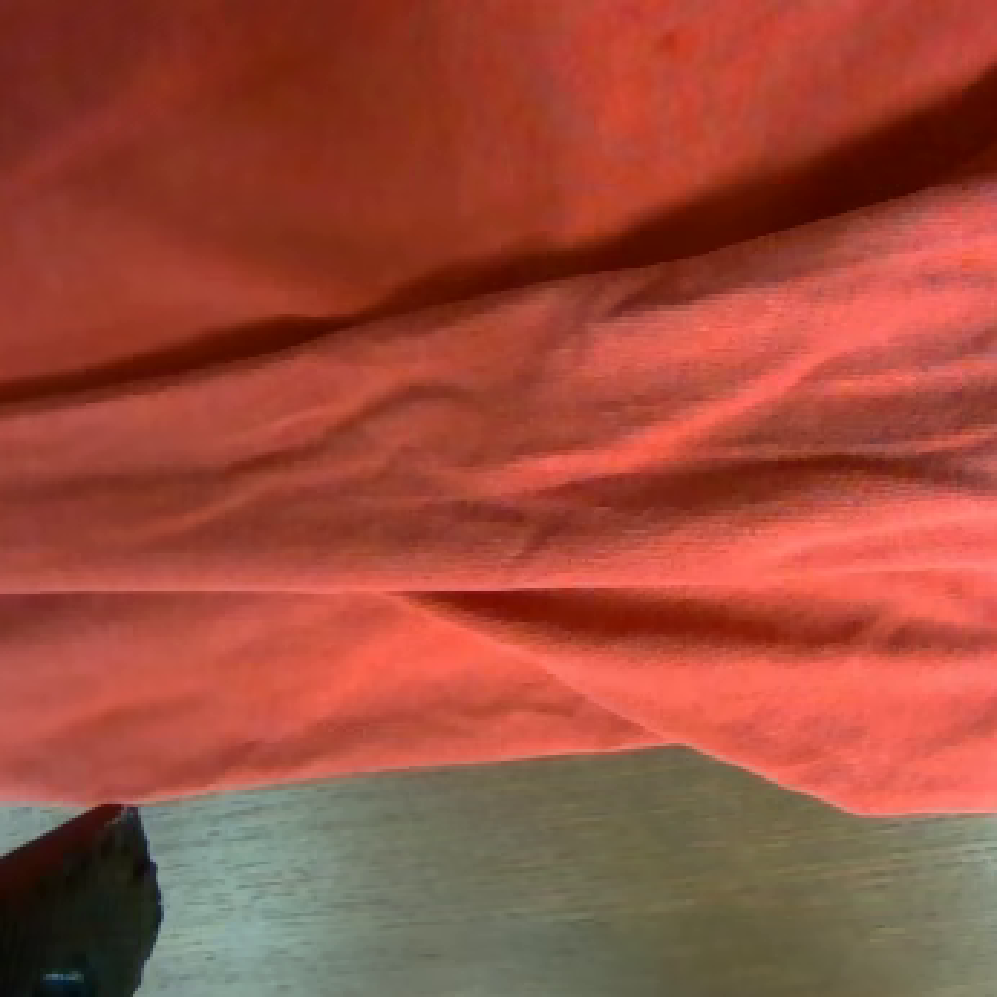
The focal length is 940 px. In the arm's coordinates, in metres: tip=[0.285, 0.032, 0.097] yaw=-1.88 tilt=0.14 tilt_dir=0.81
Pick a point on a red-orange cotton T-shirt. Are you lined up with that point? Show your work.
Red-orange cotton T-shirt: at (358, 387)
Spot straight below the gripper: (652, 500)
Error right in the image ≈ -0.062 m
Error up in the image ≈ 0.021 m
Image right, in the arm's axes = (cos(yaw), sin(yaw)) = (cos(-1.88), sin(-1.88)) = (-0.304, -0.953)
Image up, in the arm's axes = (-sin(yaw), cos(yaw)) = (0.953, -0.304)
Move = error right · image right + error up · image up = -0.062 · (-0.304, -0.953) + 0.021 · (0.953, -0.304) = (0.039, 0.053) m
Target = tip + move = (0.285, 0.032) + (0.039, 0.053) = (0.324, 0.085) m
Length of the move = √(0.039² + 0.053²) = 0.066 m
Lined up (within 0.02 m)? 0.066 ≥ 0.02, so no
